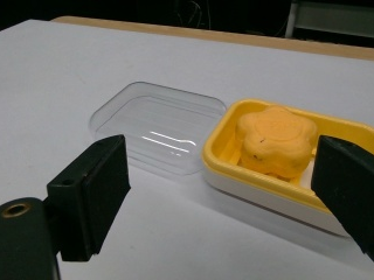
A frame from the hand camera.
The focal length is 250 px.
<question>Who is nearer to the camera, the surface at 165,58 or the yellow soap dish seen at 360,129? Return JSON.</question>
<answer>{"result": "yellow soap dish seen at 360,129"}</answer>
<question>how far away is the yellow soap dish seen at 360,129 from the orange flower-shaped soap seen at 275,140
Give it in m. Return JSON.</question>
<answer>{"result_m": 0.078}</answer>
<question>i need the depth for the orange flower-shaped soap seen at 275,140
Give it in m. Return JSON.</question>
<answer>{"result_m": 0.183}</answer>
